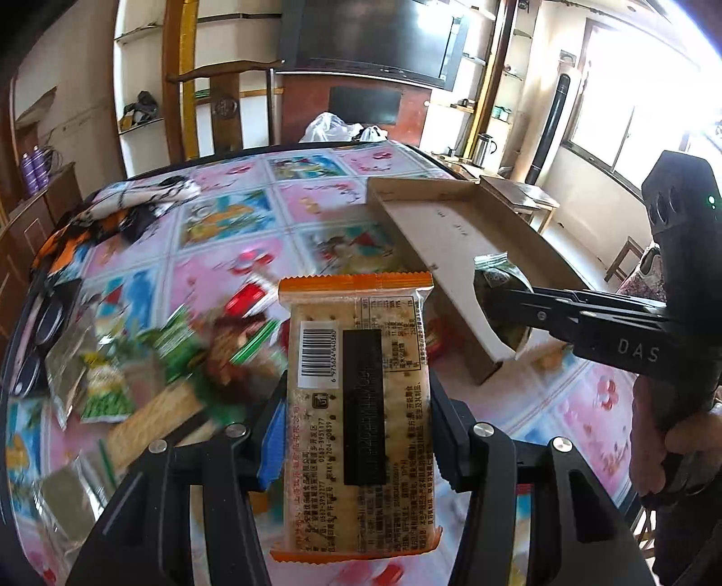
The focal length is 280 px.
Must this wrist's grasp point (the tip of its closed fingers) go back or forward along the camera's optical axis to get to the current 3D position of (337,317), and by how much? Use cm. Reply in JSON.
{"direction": "back", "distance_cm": 2.2}

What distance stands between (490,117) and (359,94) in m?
1.29

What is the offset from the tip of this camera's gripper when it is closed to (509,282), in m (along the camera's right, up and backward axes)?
(0.084, 0.046, -0.009)

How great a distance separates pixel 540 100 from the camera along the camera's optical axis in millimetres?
1744

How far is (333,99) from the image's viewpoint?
1326mm

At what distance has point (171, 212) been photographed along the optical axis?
12.97 inches

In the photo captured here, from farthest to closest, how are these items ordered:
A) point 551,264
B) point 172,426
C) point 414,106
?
point 414,106, point 551,264, point 172,426

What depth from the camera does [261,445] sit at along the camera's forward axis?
7.0cm

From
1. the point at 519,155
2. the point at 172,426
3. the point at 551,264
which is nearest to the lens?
the point at 172,426

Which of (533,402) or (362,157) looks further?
(362,157)

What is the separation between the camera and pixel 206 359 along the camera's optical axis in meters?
0.17

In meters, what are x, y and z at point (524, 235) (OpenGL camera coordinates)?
(0.240, 0.099, -0.344)

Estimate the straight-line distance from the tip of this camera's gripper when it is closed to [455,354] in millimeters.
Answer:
128

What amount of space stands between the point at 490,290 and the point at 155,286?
0.983 ft

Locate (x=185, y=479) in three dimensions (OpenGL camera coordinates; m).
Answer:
(-0.051, -0.052, -0.057)

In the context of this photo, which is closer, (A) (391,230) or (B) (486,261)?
(B) (486,261)

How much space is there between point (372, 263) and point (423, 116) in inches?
79.23

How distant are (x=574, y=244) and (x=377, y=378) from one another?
3.17 meters

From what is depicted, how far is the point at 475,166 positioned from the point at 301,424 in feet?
8.34

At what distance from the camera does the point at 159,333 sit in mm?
169

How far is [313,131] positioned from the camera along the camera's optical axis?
1.20 m

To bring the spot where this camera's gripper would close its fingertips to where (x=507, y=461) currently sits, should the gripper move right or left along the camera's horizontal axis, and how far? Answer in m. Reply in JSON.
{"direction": "right", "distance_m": 0.040}

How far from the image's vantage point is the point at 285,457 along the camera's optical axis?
84 mm

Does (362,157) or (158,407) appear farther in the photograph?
(362,157)

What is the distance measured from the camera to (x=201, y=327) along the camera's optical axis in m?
0.21

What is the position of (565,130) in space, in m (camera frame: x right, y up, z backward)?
(2.215, 1.861, -1.915)

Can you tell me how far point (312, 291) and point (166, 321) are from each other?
18.3cm
